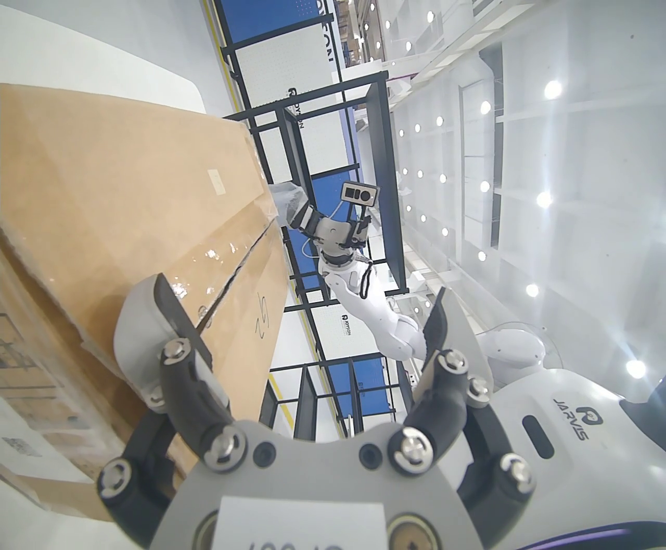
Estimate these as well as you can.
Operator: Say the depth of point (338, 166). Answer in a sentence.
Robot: The range from the camera to point (338, 166) is 278.9 cm.
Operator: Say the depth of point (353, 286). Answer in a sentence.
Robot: The range from the camera to point (353, 286) is 51.1 cm.
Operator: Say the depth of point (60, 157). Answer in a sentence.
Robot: The range from the camera to point (60, 157) is 7.9 cm.
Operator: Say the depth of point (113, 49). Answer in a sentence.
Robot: The range from the camera to point (113, 49) is 30.3 cm.
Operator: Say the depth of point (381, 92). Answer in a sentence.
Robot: The range from the camera to point (381, 92) is 76.5 cm.
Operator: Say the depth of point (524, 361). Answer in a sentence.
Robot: The range from the camera to point (524, 361) is 48.7 cm.
